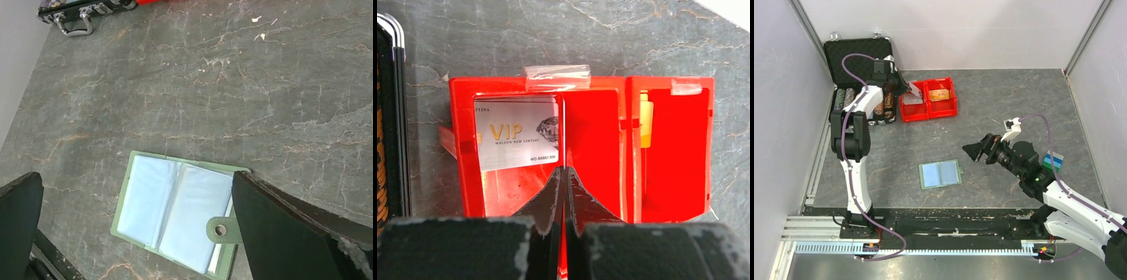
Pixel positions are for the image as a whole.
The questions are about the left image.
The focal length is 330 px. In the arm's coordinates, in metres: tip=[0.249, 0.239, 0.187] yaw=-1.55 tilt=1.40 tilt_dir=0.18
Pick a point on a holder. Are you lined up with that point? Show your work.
Holder: pixel (136, 185)
Where the gripper would land if it went straight down: (282, 231)
Gap right in the image ≈ -0.152 m
Gap up in the image ≈ 0.069 m
Image right, in the arm's axes = (cos(yaw), sin(yaw)) = (cos(-1.55), sin(-1.55)) = (0.021, -1.000)
Image up, in the arm's axes = (-sin(yaw), cos(yaw)) = (1.000, 0.021)
Move = gap right × image right + gap up × image up = -0.152 × (0.021, -1.000) + 0.069 × (1.000, 0.021) = (0.066, 0.153) m
Goal = tip + move = (0.249, 0.239) + (0.066, 0.153) = (0.315, 0.392) m
Length of the move = √(0.066² + 0.153²) = 0.167 m
Lined up (within 0.02 m)? 0.167 ≥ 0.02, so no
